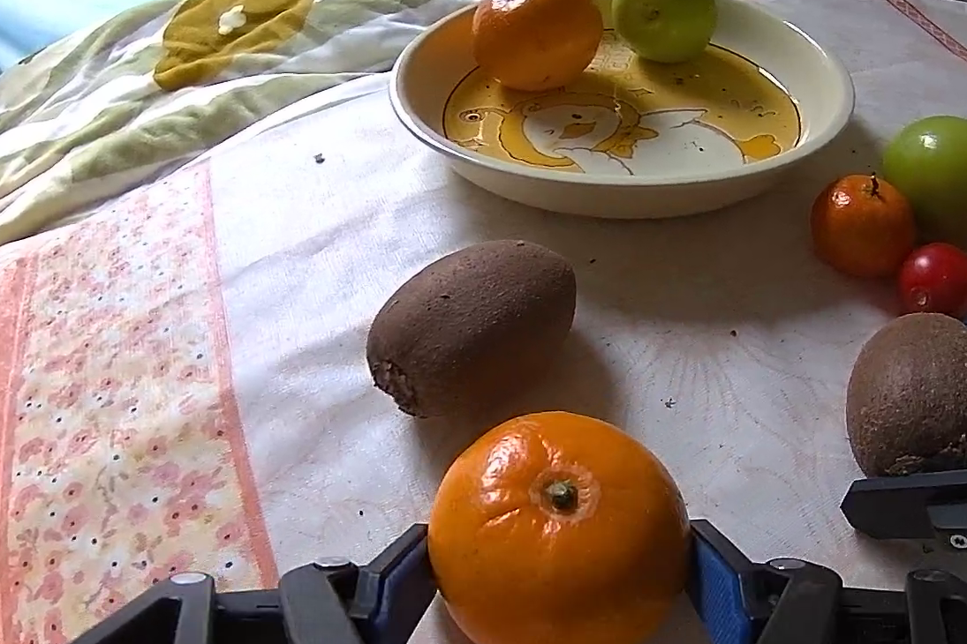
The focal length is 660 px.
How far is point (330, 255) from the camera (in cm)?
24.0
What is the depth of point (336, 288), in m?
0.228
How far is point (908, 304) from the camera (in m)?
0.201
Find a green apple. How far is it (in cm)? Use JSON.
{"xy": [661, 3], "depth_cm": 26.8}
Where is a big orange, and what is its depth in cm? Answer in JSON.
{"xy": [559, 529], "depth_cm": 11.9}
